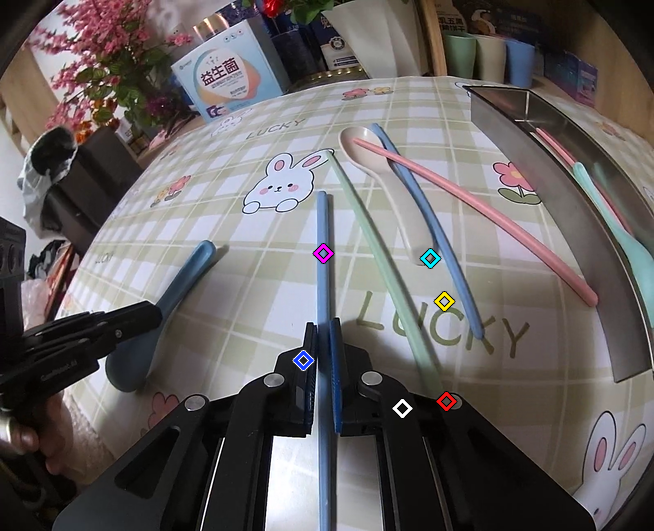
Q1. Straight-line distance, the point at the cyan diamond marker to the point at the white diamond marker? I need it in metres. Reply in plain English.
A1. About 0.090 m.

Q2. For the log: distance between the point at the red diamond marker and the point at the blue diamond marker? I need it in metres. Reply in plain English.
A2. It's about 0.053 m.

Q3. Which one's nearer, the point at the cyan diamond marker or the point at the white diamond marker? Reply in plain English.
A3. The point at the white diamond marker is the nearer one.

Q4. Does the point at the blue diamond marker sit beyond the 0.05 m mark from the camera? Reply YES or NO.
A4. YES

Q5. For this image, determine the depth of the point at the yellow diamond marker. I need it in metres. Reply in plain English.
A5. Roughly 0.119 m.

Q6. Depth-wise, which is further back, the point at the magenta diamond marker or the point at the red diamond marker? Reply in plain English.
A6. It's the point at the magenta diamond marker.

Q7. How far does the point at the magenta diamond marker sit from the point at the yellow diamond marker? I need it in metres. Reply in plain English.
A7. roughly 0.078 m

